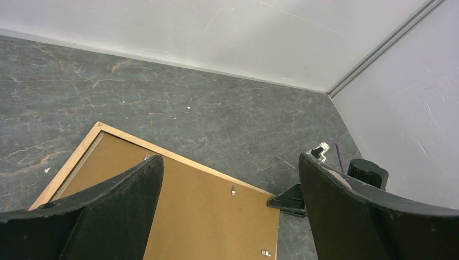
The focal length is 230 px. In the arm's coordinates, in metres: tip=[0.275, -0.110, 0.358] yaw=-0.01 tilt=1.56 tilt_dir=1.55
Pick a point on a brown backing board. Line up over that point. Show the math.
Brown backing board: at (212, 225)
Going straight down, the gripper lands at: (146, 257)
Gap right in the image ≈ 0.110 m
Gap up in the image ≈ 0.061 m
Image right, in the arm's axes = (cos(yaw), sin(yaw)) = (cos(-0.01), sin(-0.01)) = (1.000, -0.010)
Image up, in the arm's axes = (-sin(yaw), cos(yaw)) = (0.010, 1.000)
Move = gap right * image right + gap up * image up = 0.110 * (1.000, -0.010) + 0.061 * (0.010, 1.000) = (0.111, 0.060) m
New position = tip + move = (0.275, -0.110) + (0.111, 0.060) = (0.386, -0.050) m
Distance to move = sqrt(0.111^2 + 0.060^2) = 0.126 m
Already lined up (within 0.02 m)? 0.126 >= 0.02, so no
